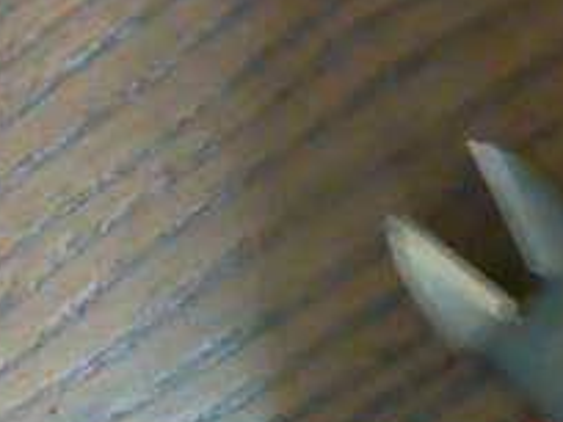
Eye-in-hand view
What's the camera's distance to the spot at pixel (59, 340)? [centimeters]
10.5
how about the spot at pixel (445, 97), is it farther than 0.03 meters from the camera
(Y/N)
Y.
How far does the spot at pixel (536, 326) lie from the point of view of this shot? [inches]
3.4
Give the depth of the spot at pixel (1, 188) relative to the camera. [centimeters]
10.3
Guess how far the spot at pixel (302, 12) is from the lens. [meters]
0.090
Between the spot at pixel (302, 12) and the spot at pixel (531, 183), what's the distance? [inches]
1.1
